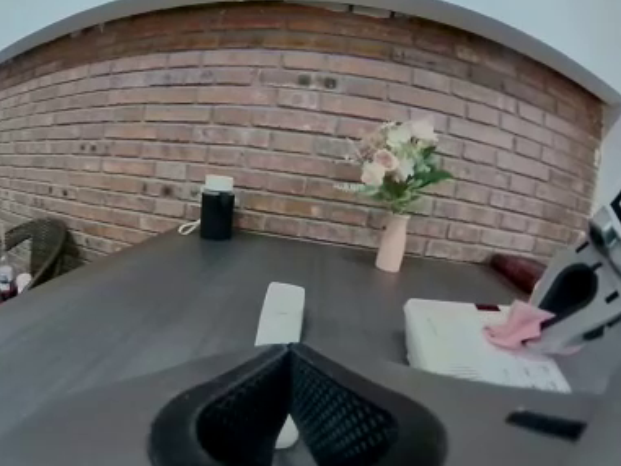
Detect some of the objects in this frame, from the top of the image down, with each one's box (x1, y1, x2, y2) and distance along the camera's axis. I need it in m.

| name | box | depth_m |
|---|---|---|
| flower bouquet | [349, 121, 453, 272] | 0.411 |
| black cylindrical container | [199, 189, 235, 240] | 0.574 |
| pink vase | [375, 213, 409, 272] | 0.522 |
| white power strip | [256, 282, 305, 448] | 0.259 |
| white book | [404, 300, 570, 393] | 0.199 |

